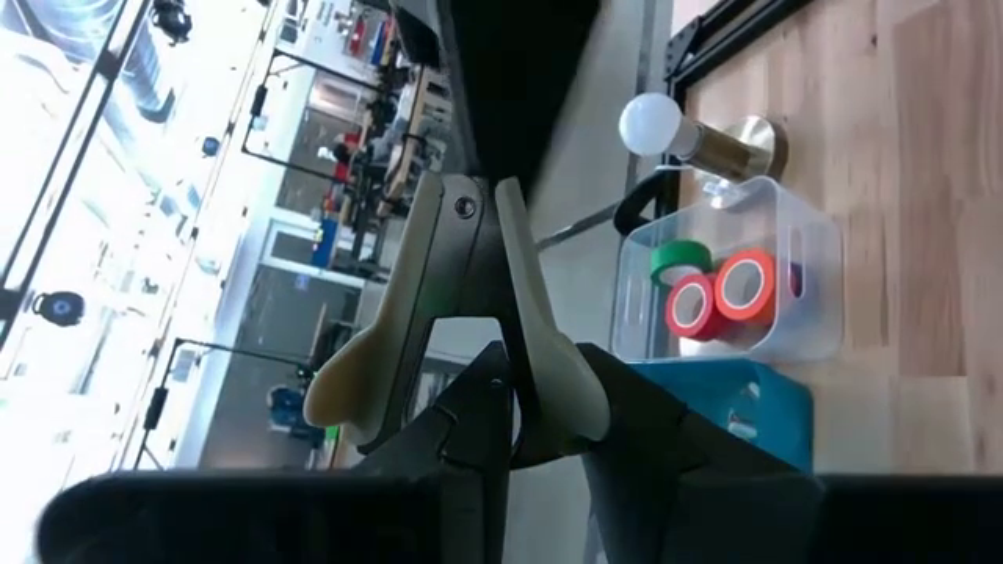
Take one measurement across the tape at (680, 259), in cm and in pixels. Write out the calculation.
Physical size ≈ 6.2 cm
Edges: (650, 272), (709, 249)
Apparent size = √((709 - 650)² + (272 - 249)²) = 63 px
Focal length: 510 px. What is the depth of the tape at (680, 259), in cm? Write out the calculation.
Depth = focal length · physical size / apparent size = 510 · 6.2 / 63 = 50.2 cm
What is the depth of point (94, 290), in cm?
352.9
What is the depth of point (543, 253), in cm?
308.8
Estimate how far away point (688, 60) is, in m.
0.631
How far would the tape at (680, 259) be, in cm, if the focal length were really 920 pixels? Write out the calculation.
Depth = focal length · physical size / apparent size = 920 · 6.2 / 63 = 90.5 cm
